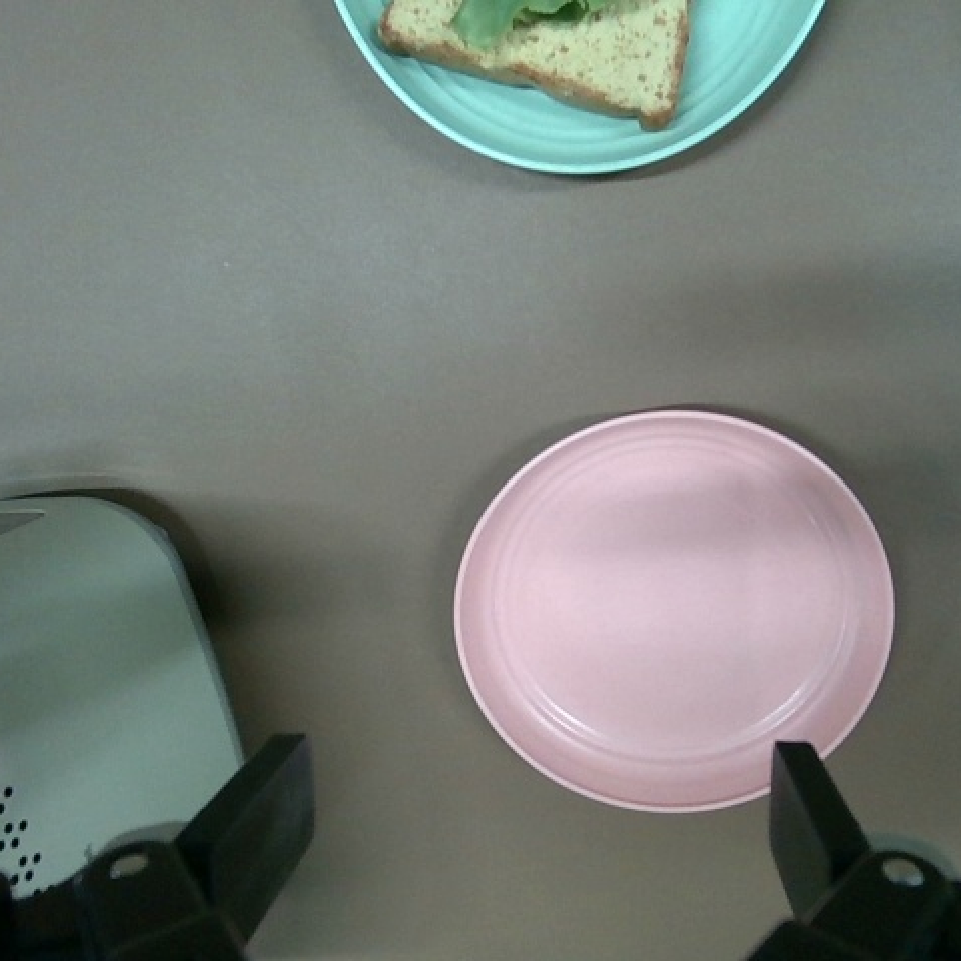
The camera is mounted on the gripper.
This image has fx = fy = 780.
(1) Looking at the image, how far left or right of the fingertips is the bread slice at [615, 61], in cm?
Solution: Something like 1.9 cm right.
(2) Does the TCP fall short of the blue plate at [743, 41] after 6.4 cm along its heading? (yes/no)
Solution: Yes
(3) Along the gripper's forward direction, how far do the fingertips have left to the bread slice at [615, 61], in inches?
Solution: 5.8 in from the fingertips.
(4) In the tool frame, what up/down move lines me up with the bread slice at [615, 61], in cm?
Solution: The gripper should go 21.3 cm up.
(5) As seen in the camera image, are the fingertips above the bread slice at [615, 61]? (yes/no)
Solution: No.
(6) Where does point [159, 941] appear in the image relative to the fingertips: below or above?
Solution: In the image, point [159, 941] is below the fingertips.
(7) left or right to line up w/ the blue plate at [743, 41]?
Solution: Right!
